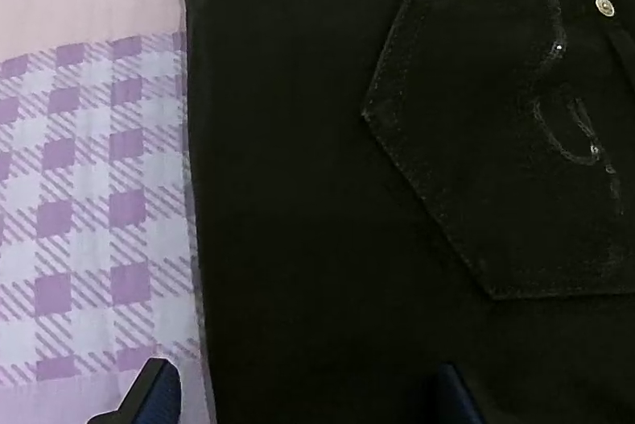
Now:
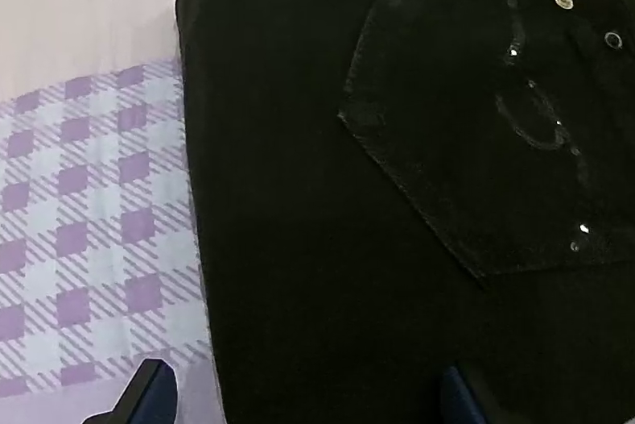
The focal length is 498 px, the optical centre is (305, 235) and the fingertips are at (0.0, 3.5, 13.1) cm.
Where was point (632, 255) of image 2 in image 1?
out of view
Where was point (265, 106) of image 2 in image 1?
[284, 89]
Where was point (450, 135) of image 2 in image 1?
[479, 138]
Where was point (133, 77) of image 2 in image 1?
[129, 48]
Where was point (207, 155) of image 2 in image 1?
[209, 139]
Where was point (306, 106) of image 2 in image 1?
[323, 95]
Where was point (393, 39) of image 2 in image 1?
[426, 32]
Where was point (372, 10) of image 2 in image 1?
out of view
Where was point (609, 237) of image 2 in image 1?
[632, 264]
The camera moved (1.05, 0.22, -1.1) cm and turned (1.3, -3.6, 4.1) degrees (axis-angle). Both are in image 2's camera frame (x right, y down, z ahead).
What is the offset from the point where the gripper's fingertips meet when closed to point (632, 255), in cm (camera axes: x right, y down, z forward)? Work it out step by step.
Match in image 1: out of view, so can't triangulate
Depth ≈ 14.1 cm
Right of the camera ≈ 11.0 cm
Down from the camera ≈ 0.6 cm
From the fingertips = (right, down, depth) - fingertips = (11.0, 0.6, 14.1) - (0.0, 3.5, 13.1) = (11.0, -2.9, 1.0) cm
Between the fingers? no
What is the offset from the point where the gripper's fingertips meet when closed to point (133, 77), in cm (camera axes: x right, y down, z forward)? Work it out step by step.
Match in image 1: (129, 48)
Lens distortion: too large to triangulate
Depth ≈ 20.4 cm
Right of the camera ≈ -7.6 cm
Down from the camera ≈ -7.0 cm
From the fingertips = (right, down, depth) - fingertips = (-7.6, -7.0, 20.4) - (0.0, 3.5, 13.1) = (-7.6, -10.5, 7.3) cm
Between the fingers? no
